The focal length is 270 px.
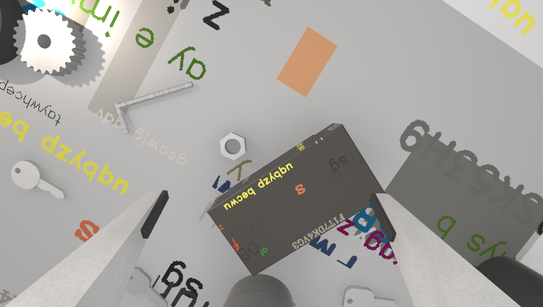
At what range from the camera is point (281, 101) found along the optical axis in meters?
0.180

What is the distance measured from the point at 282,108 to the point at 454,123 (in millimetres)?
116

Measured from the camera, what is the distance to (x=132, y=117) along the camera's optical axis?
7.18 inches

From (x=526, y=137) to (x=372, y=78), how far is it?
112 mm

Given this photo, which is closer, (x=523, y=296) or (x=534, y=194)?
(x=523, y=296)

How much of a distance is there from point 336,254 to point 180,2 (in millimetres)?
202

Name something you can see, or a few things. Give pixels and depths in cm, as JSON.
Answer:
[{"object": "box", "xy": [295, 198], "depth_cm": 15.5}, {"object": "hex key", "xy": [146, 98], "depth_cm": 17.7}, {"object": "gear", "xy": [39, 42], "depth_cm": 16.8}, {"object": "nut", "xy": [227, 151], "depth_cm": 17.8}]

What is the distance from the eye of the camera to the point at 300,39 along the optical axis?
0.572ft

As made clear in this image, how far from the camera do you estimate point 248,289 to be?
0.176m

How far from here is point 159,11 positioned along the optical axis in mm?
173

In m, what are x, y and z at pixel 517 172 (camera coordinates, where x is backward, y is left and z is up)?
(-0.184, -0.169, -0.013)

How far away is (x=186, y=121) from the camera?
0.182 meters

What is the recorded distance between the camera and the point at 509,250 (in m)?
0.191

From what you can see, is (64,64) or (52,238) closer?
(64,64)

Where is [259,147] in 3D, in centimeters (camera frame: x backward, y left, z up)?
(-18.4, 0.9, 0.4)

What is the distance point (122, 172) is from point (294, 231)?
4.97 inches

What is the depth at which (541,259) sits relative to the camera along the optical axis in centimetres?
19.2
